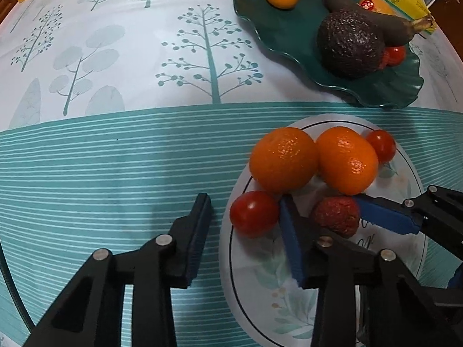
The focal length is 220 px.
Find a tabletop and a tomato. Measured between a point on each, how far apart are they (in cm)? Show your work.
Tabletop: pixel (103, 154), depth ≈ 12.8 cm
Tomato: pixel (255, 215), depth ≈ 10.8 cm
Offset in the image plane ≈ 10.8 cm
Depth offset = 12.8 - 10.8 = 2.0 cm
Distance = √(offset in the image plane² + depth offset²) = √(10.8² + 2.0²) = 11.0 cm
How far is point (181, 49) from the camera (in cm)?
16.6
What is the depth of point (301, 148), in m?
0.113
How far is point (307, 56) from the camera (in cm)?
17.4
